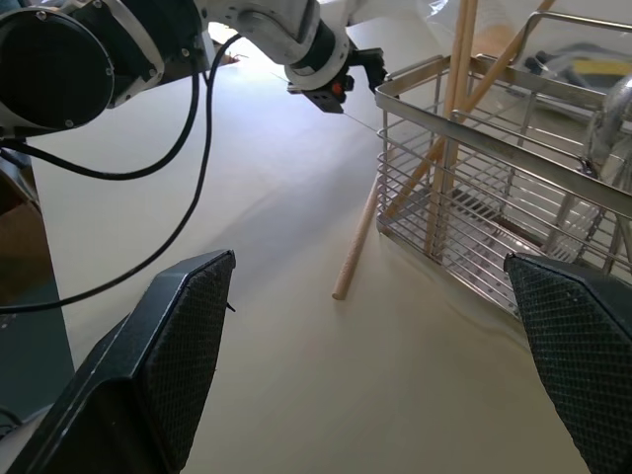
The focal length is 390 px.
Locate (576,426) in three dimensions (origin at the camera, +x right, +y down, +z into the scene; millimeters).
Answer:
(50, 35, 72)

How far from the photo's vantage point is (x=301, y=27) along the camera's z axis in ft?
1.016

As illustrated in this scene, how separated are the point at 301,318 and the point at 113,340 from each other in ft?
0.820

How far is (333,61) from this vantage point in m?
0.363

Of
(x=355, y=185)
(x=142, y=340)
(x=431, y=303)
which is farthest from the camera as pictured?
(x=355, y=185)

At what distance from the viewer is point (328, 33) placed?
1.123ft

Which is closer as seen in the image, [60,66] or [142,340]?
[142,340]

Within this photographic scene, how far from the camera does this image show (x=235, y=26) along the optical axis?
297mm

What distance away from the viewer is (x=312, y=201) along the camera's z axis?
0.411 metres

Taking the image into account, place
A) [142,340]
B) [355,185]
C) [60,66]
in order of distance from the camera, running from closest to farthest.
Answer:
[142,340] < [60,66] < [355,185]

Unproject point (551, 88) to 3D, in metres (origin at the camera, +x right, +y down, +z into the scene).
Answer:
(0.157, -0.097, 0.251)

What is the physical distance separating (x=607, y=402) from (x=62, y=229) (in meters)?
0.477

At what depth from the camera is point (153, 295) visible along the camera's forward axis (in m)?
0.072

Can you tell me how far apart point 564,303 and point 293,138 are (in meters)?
0.461

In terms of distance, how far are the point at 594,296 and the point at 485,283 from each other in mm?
249

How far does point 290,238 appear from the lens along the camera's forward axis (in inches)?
14.71

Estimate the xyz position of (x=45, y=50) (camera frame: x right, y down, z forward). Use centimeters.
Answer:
(-13.9, -9.7, 20.1)

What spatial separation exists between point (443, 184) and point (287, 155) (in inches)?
9.56

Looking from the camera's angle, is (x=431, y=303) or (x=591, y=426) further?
(x=431, y=303)

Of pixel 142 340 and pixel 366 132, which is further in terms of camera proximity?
pixel 366 132

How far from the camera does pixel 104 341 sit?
63 millimetres

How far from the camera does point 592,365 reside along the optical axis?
0.068 m

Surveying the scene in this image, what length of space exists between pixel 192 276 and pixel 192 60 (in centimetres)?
23.8
